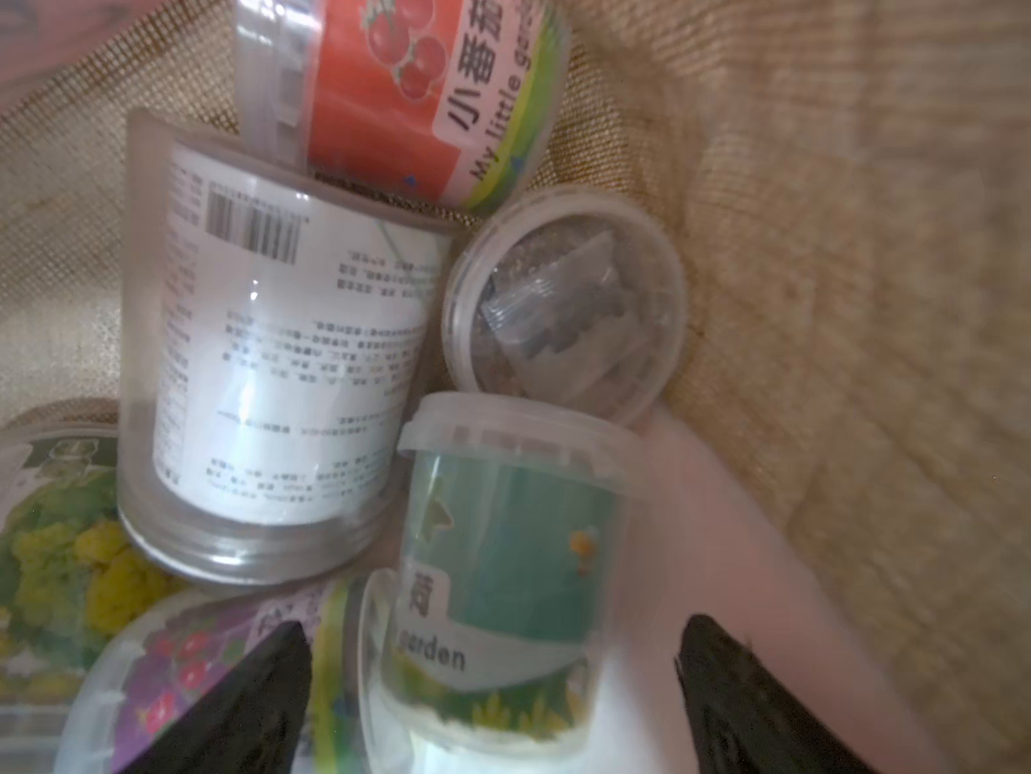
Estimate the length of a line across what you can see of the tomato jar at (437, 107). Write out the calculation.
Real size ≈ 7.6 cm
Edges: (236, 107), (558, 107)
Apparent size = 558 − 236 = 322 px
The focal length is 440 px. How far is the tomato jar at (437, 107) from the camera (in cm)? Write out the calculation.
Depth = focal length × real size ÷ apparent size = 440 × 7.6 ÷ 322 = 10.4 cm
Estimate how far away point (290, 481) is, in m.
0.12
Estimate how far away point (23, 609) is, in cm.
11.0
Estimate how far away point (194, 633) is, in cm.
11.5
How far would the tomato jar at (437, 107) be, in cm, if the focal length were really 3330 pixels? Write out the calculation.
Depth = focal length × real size ÷ apparent size = 3330 × 7.6 ÷ 322 = 78.6 cm
